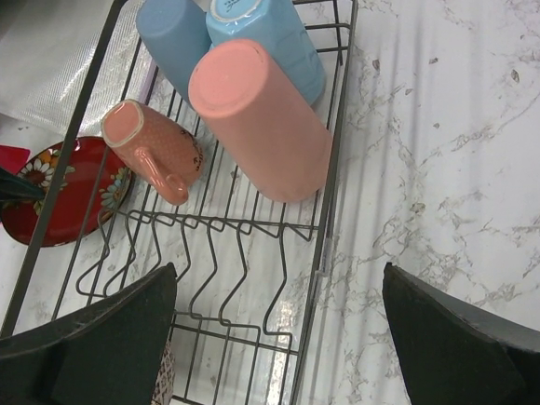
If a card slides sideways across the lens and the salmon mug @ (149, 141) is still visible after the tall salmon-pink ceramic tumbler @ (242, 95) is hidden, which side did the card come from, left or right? right
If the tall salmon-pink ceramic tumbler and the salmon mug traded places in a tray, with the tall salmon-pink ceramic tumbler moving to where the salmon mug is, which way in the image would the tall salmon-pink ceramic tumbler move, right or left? left
